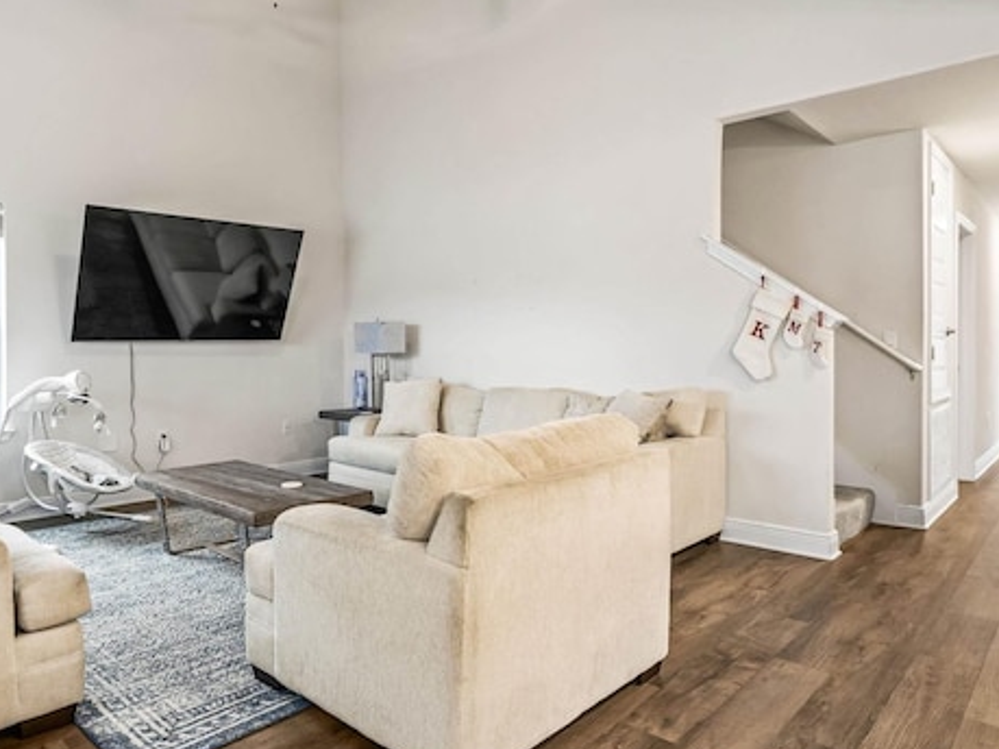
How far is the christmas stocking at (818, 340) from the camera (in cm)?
402.3
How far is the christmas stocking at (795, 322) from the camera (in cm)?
407.4
